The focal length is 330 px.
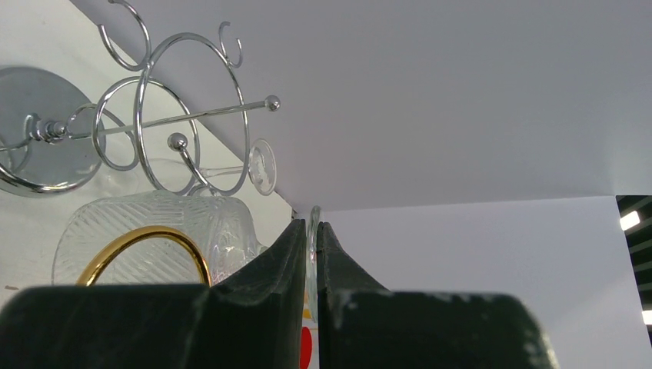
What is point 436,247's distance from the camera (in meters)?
1.003

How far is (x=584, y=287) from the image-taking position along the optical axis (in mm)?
865

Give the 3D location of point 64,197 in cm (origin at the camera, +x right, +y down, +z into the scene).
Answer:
(-32.0, 1.1, 40.6)

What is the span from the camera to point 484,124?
642 millimetres

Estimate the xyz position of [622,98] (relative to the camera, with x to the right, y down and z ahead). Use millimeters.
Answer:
(496, -151, 547)

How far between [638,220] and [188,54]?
11.213 feet

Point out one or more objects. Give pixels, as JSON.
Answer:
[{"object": "ribbed bowl", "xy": [181, 215]}]

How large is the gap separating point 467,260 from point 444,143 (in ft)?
1.412

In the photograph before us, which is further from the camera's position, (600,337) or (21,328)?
(600,337)

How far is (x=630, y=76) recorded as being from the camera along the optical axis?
0.503m

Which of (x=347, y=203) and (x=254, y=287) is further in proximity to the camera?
(x=347, y=203)

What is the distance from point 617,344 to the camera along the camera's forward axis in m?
0.807

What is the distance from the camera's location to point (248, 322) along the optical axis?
4.5 cm

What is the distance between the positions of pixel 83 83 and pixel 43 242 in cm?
21.1

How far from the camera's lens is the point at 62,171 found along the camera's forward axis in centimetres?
39.0

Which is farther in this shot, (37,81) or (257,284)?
(37,81)

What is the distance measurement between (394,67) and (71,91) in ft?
1.458

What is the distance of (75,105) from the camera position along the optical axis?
1.345ft
